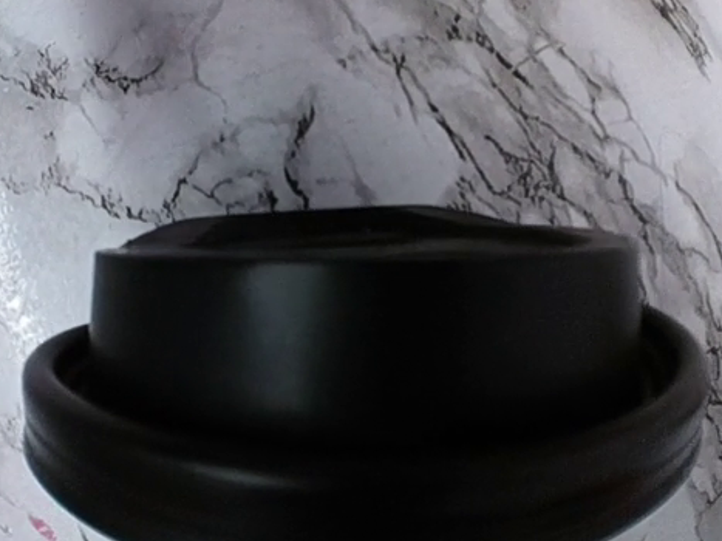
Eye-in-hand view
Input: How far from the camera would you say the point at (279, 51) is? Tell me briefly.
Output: Somewhere near 12.7 cm.
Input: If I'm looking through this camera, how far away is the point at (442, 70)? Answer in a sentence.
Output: I'd estimate 13.2 cm.
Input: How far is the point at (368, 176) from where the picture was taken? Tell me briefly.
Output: 12.6 cm or so.
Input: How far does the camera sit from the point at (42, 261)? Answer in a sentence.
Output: The depth is 11.3 cm.
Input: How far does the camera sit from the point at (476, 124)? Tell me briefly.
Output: 13.2 cm.
